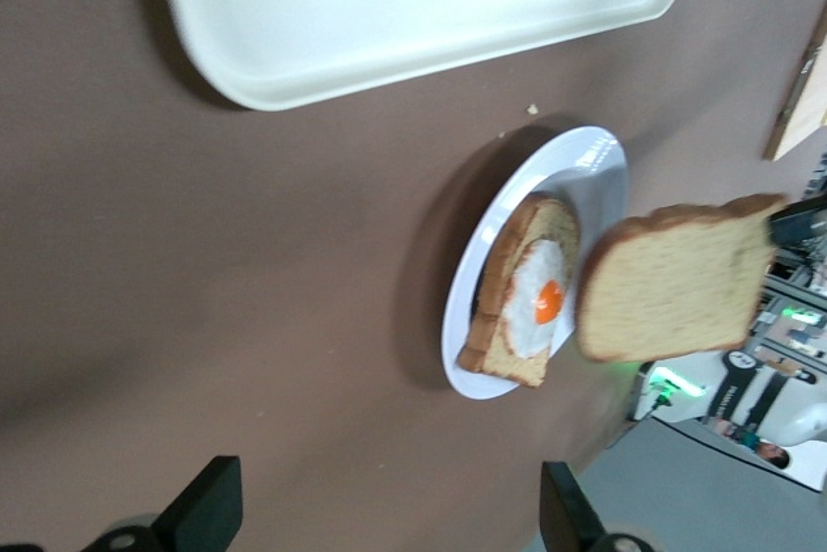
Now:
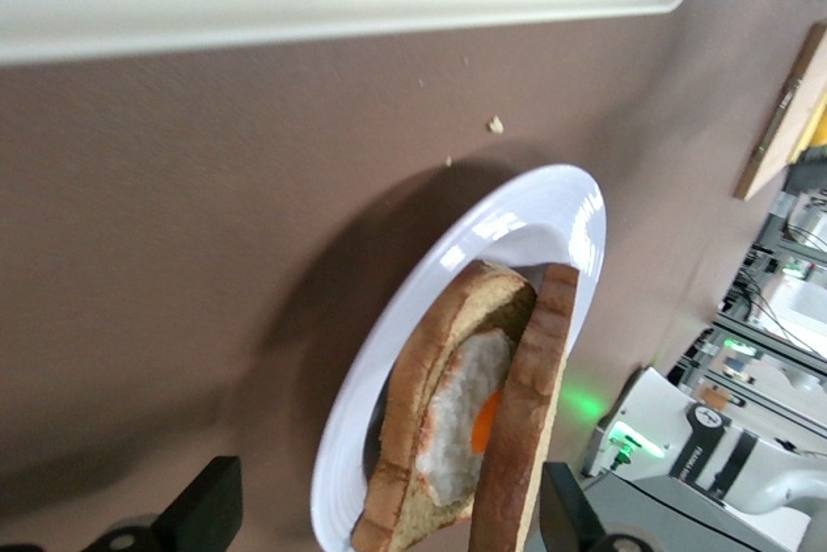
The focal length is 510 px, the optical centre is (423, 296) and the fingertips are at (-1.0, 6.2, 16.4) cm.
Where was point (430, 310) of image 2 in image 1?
[512, 215]
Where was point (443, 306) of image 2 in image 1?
[522, 213]
